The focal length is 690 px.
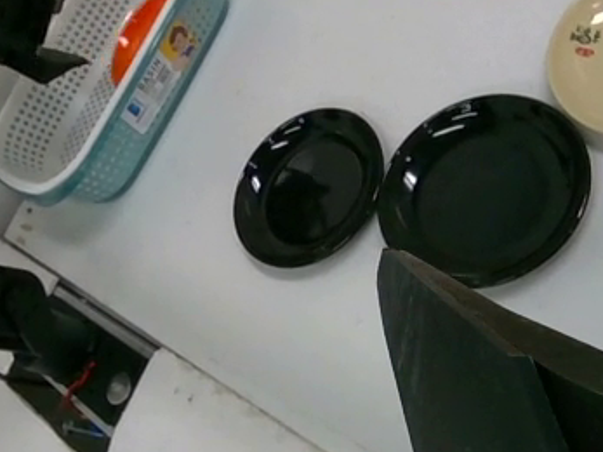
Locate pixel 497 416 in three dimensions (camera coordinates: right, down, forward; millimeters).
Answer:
(25, 24, 95)

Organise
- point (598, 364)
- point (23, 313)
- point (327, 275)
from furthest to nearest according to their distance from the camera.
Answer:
point (23, 313) → point (327, 275) → point (598, 364)

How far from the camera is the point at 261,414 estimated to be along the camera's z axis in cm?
54.0

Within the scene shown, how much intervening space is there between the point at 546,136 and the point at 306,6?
316 mm

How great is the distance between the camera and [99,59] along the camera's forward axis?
0.891m

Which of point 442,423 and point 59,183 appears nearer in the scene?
point 442,423

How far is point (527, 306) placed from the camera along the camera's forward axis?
46.3 centimetres

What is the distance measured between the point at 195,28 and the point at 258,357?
376 mm

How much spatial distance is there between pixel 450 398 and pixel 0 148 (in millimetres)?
803

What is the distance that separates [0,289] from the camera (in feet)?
1.913

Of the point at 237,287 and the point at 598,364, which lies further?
the point at 237,287

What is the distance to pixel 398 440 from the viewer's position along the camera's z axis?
18.68 inches

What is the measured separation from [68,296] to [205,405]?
0.253 meters

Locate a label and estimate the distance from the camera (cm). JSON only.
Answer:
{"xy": [152, 86], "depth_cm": 71.4}

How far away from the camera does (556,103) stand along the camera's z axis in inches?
19.96

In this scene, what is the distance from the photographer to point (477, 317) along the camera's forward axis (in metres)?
0.107

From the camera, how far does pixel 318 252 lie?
55.4 cm

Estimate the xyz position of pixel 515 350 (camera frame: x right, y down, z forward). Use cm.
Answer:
(2.7, 1.6, 9.4)
